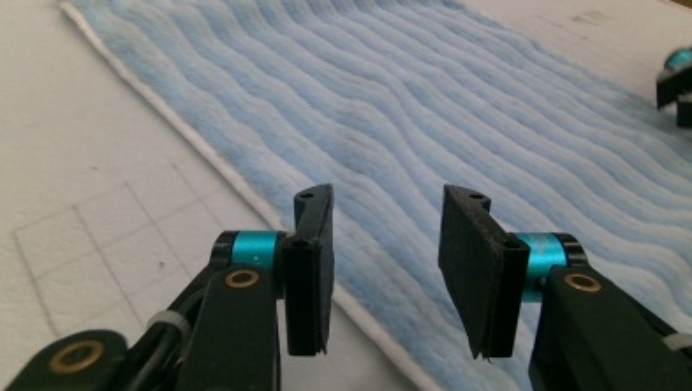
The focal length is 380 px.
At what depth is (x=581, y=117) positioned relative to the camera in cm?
23.5

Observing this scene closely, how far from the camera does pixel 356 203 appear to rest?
16.4 centimetres

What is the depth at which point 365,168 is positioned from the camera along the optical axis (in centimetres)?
18.0

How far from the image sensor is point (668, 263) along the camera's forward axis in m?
0.167

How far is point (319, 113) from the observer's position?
0.205m

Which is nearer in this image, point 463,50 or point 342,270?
point 342,270

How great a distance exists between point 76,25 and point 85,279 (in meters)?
0.183

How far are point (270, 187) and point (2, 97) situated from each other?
0.137 metres

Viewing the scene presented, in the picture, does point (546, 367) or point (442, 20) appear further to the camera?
point (442, 20)

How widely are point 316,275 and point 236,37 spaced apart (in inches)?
8.63

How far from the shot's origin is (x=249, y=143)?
183mm

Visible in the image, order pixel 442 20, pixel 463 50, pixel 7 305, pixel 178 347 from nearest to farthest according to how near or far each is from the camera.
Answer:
pixel 178 347
pixel 7 305
pixel 463 50
pixel 442 20

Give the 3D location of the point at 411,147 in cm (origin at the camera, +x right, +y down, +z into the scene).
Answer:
(3.3, -2.5, 19.6)

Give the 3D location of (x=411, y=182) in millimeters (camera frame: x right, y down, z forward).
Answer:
(30, -6, 178)

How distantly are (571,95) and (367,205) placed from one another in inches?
7.02

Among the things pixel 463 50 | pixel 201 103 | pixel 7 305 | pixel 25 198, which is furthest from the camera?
pixel 463 50

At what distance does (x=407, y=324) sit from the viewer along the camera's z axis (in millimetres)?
132

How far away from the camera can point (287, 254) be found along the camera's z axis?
0.239 ft

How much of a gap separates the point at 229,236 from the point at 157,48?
0.194 meters

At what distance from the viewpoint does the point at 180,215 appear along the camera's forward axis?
15.1cm

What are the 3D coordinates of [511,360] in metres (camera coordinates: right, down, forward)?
(0.056, 0.056, 0.128)

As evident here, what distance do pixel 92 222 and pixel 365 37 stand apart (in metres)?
0.206

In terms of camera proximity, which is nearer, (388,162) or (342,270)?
(342,270)
